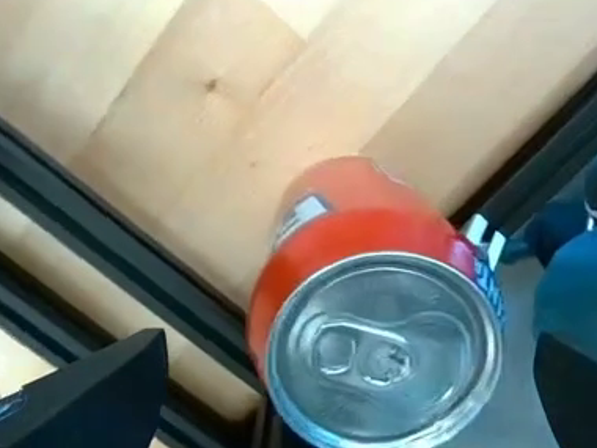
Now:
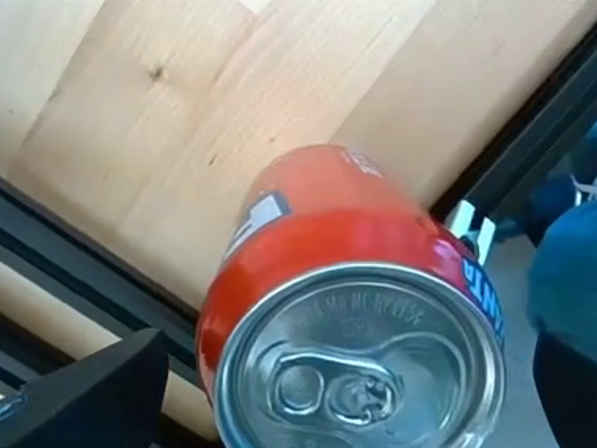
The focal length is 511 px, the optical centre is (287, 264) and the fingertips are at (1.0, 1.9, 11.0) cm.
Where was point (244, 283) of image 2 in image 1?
[292, 265]
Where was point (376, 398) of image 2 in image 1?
[396, 363]
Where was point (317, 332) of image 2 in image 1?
[351, 306]
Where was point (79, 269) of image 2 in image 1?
[127, 252]
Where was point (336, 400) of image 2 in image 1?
[364, 363]
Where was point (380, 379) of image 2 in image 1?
[401, 348]
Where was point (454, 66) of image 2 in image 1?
[476, 94]
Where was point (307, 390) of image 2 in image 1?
[340, 354]
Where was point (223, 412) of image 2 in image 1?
[271, 370]
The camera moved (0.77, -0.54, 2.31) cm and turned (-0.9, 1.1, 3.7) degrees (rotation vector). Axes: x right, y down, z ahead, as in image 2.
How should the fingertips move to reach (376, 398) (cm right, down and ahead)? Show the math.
Match in image 1: (396, 363)
Lens distortion: small
With the camera's turn undone = (396, 363) rotated by (0.9, -1.1, -3.7) degrees = (391, 347)
Parallax in y = 347 - 398 = -51 px
Pixels from centre = 347 - 264 = 83 px
Depth = (focal length * move down - pixels from centre * move ahead) / parallax = (511 * (-0.54) - 83 * 2.31) / (-51) = (-275.94 - 191.73) / (-51) = -467.67 / (-51) = 9.2 cm
Right of the camera = (x - centre x) * depth / focal length = (376 - 287) * 9.2 / 511 = 1.6 cm
Down from the camera = (y - centre y) * depth / focal length = (398 - 264) * 9.2 / 511 = 2.4 cm
From the fingertips = (right, down, depth) - fingertips = (1.6, 2.4, 9.2) - (1.0, 1.9, 11.0) = (0.6, 0.5, -1.8) cm
Is that point where the fingertips would close? yes
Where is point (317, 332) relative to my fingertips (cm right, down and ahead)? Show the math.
Match in image 1: (351, 306)
Lens distortion: small
With the camera's turn undone = (351, 306) rotated by (0.9, -1.1, -3.7) degrees = (343, 294)
Parallax in y = 294 - 332 = -38 px
Pixels from centre = 294 - 264 = 30 px
Depth = (focal length * move down - pixels from centre * move ahead) / parallax = (511 * (-0.54) - 30 * 2.31) / (-38) = (-275.94 - 69.3) / (-38) = -345.24 / (-38) = 9.1 cm
Right of the camera = (x - centre x) * depth / focal length = (317 - 287) * 9.1 / 511 = 0.5 cm
Down from the camera = (y - centre y) * depth / focal length = (332 - 264) * 9.1 / 511 = 1.2 cm
From the fingertips = (right, down, depth) - fingertips = (0.5, 1.2, 9.1) - (1.0, 1.9, 11.0) = (-0.5, -0.7, -1.9) cm
Is that point where the fingertips would close? maybe
